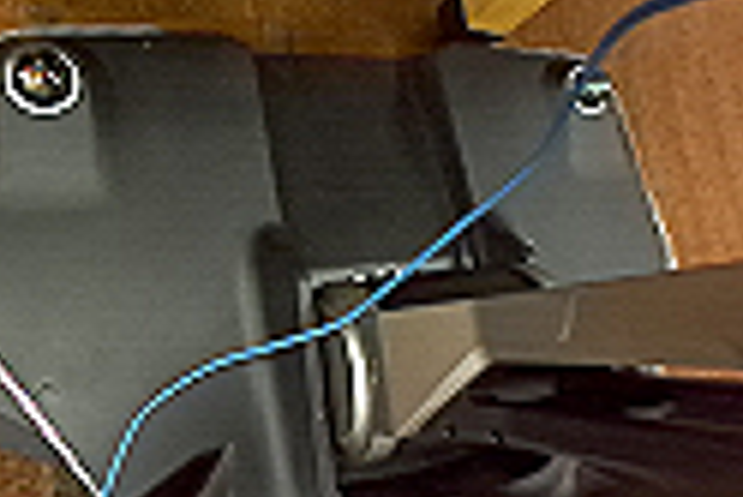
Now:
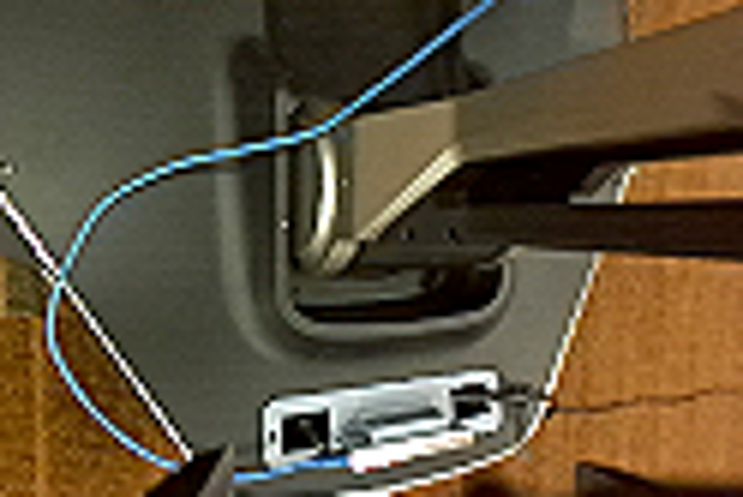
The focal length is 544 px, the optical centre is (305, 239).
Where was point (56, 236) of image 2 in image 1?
[96, 460]
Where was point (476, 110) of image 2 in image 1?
[495, 316]
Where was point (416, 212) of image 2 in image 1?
[452, 408]
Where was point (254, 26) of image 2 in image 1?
[269, 217]
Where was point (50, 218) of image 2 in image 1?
[90, 440]
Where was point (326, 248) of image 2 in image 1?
[367, 438]
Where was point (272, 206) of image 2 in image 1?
[307, 397]
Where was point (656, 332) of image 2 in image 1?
hidden
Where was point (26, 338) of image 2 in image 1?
out of view
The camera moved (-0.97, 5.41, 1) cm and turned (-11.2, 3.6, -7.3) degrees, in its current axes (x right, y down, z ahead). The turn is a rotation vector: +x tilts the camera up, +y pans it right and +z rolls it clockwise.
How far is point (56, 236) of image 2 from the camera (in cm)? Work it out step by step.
Same point in image 1: (96, 460)
Lens distortion: small
With the camera's turn undone = (96, 460) rotated by (11.2, -3.6, 7.3) degrees = (49, 319)
Shift in y = 319 - 236 = 83 px
Pixels from centre = 319 - 239 = 80 px
Depth = (focal length * move down - pixels from centre * move ahead) / shift = (544 * 5.41 - 80 * 1) / 83 = (2943.04 - 80) / 83 = 2863.04 / 83 = 34.5 cm
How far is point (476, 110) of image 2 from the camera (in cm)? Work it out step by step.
Same point in image 1: (495, 316)
Lens distortion: small
With the camera's turn undone = (495, 316) rotated by (11.2, -3.6, 7.3) degrees = (451, 230)
Shift in y = 230 - 110 = 120 px
Pixels from centre = 230 - 239 = -9 px
Depth = (focal length * move down - pixels from centre * move ahead) / shift = (544 * 5.41 - (-9) * 1) / 120 = (2943.04 - (-9)) / 120 = 2952.04 / 120 = 24.6 cm
